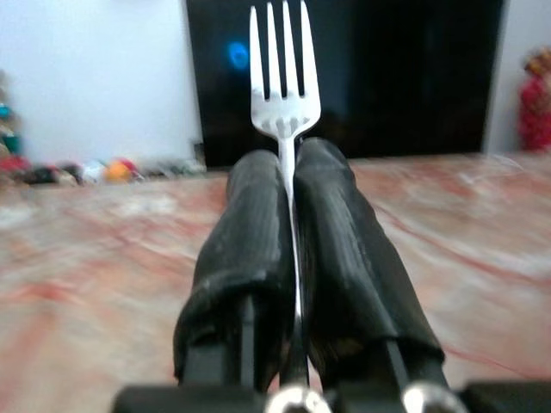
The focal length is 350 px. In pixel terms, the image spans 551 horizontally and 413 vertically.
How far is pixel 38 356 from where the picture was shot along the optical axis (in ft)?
1.01

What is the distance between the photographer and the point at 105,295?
40.1 centimetres

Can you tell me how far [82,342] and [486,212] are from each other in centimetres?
61.0

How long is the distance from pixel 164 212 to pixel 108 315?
1.047ft

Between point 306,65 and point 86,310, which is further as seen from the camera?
point 86,310

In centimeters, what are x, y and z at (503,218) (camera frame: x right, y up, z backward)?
(37.1, -2.4, -55.0)

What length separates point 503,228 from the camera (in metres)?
0.51

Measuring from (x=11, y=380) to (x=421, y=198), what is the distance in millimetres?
652

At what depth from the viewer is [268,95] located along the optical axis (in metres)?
0.12

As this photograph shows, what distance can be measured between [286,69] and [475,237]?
474mm

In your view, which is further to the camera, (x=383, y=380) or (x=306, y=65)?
(x=306, y=65)

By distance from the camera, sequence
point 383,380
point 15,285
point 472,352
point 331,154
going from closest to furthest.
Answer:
1. point 383,380
2. point 331,154
3. point 472,352
4. point 15,285

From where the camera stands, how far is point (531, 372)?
25.8 cm

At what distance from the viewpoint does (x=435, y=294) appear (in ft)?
1.18

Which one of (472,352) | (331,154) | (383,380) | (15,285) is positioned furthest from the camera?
(15,285)

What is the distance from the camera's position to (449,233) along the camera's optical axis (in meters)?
0.50

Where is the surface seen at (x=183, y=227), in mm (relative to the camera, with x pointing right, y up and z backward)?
(-153, -41, -582)

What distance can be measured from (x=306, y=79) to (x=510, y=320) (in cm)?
32.2

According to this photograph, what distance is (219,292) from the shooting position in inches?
2.74

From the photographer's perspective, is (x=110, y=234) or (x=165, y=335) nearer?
(x=165, y=335)

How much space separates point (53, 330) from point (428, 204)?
1.952ft

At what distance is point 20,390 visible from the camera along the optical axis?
0.27 meters

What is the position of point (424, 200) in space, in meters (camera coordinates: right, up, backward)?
(0.286, 0.007, -0.654)
